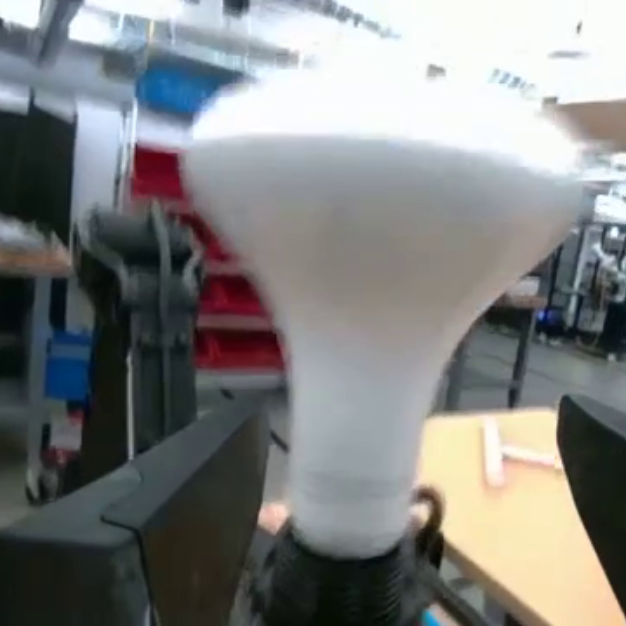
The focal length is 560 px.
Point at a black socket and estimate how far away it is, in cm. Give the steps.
Position in the image: (332, 583)
Edges: (270, 575), (416, 575)
Apparent span = 416 - 270 = 146 px
True span ~ 3.6 cm
Distance from the camera = focal length * true span / apparent span = 560 * 3.6 / 146 = 13.8 cm
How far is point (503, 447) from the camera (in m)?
1.146
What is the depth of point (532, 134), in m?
0.104
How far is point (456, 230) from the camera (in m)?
0.102
